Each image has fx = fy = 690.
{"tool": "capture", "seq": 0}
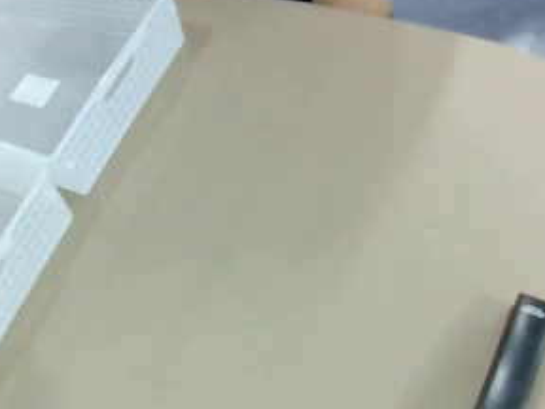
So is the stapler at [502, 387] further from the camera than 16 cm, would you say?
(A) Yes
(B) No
A
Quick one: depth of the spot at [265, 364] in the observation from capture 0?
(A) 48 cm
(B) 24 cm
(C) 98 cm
A
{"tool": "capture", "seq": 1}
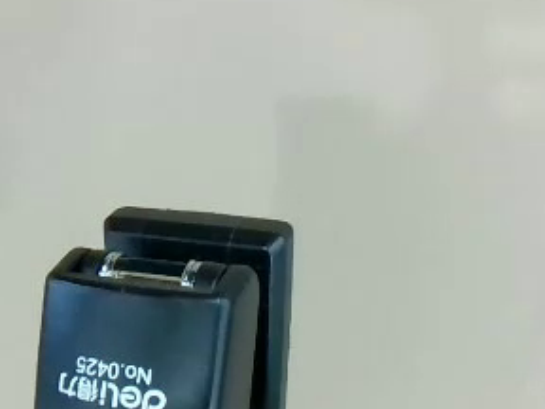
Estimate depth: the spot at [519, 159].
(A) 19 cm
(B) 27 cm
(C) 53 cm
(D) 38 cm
B
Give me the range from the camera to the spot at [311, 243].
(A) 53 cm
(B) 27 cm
B
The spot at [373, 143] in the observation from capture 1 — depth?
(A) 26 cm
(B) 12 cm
A
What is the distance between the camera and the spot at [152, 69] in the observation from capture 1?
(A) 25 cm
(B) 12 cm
A
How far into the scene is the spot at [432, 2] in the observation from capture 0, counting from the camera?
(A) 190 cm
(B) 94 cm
A
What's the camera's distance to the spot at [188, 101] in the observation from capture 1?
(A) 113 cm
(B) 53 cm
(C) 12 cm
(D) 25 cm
D
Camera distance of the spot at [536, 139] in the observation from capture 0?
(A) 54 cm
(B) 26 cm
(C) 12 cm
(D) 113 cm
A
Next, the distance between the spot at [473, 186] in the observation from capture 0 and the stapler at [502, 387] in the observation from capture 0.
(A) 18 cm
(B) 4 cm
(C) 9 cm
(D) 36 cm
A
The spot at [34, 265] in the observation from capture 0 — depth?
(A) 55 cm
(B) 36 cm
A
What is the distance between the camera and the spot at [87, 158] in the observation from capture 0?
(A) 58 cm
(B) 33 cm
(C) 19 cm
A
